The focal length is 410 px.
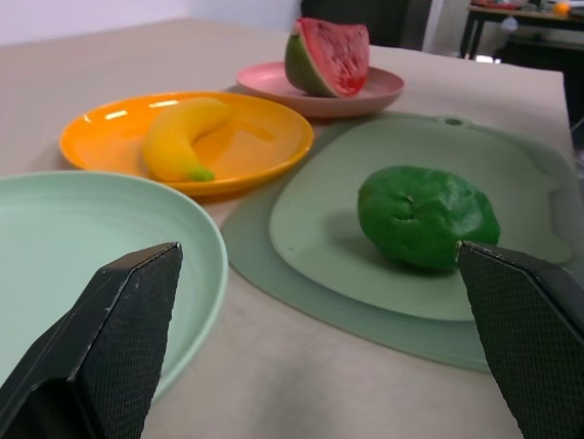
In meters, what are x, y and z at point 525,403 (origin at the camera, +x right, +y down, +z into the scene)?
(0.044, 0.034, 0.075)

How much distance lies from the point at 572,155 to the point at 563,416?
1.223ft

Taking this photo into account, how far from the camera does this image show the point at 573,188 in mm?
303

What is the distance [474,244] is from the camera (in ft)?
0.320

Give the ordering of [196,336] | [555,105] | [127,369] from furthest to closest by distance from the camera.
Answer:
[555,105] > [196,336] > [127,369]

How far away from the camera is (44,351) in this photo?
0.059 m

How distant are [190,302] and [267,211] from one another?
9.1 centimetres

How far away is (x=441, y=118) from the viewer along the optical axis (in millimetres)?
427

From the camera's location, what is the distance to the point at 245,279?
202 millimetres

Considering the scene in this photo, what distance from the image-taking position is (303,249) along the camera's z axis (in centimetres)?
22.2

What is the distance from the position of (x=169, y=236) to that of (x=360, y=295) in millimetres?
104

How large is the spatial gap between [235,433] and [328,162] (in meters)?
0.221

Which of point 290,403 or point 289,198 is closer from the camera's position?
point 290,403

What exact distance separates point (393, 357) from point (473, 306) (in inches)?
3.16

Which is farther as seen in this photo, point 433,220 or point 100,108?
point 100,108

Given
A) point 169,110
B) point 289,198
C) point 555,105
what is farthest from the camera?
point 555,105

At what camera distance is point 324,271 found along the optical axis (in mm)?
207

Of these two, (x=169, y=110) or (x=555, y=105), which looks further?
(x=555, y=105)

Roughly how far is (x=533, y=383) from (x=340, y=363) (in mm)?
100

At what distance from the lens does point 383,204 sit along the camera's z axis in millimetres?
196

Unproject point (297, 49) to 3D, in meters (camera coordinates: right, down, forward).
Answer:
(0.005, -0.160, 0.380)

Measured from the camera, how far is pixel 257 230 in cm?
23.6

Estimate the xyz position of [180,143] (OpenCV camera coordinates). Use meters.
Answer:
(-0.079, -0.053, 0.284)
